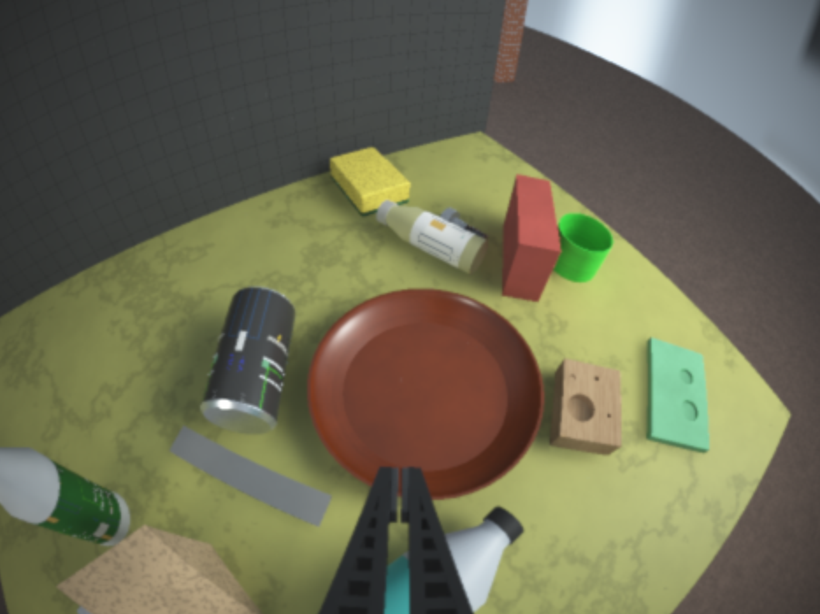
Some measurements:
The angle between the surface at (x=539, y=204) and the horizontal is 0 deg.
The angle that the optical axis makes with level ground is 52 deg.
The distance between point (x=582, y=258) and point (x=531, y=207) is 8.5 centimetres.
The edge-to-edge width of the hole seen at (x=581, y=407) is 2.8 centimetres.
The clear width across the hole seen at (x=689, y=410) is 2.5 centimetres.
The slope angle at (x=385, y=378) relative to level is 0 deg.
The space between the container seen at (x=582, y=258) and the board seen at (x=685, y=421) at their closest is 10.5 centimetres.
